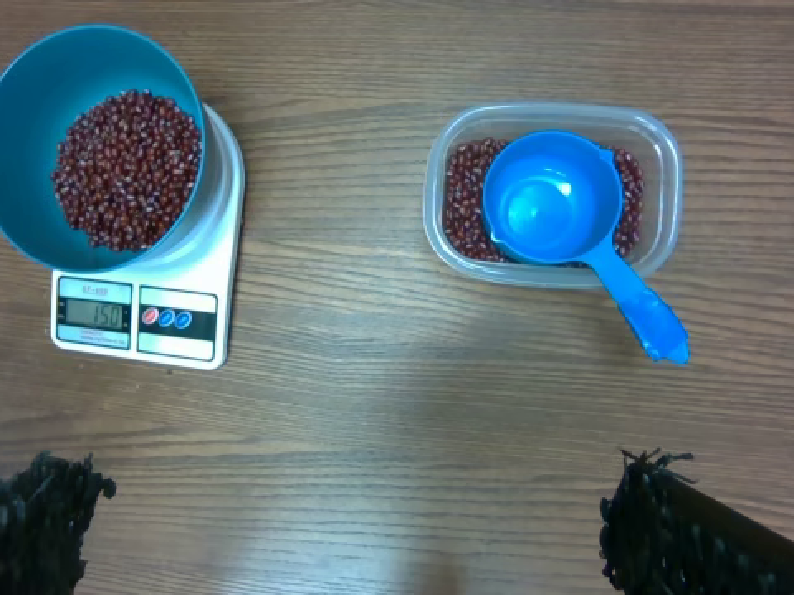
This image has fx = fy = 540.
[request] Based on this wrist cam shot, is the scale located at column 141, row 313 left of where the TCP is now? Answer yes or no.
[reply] Yes
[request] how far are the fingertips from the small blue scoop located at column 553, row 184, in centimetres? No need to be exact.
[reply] Approx. 35 centimeters
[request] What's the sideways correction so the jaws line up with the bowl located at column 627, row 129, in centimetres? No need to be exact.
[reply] Right: 18 centimeters
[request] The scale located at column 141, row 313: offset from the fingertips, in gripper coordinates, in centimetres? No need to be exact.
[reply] Left: 18 centimeters, down: 12 centimeters, forward: 32 centimeters
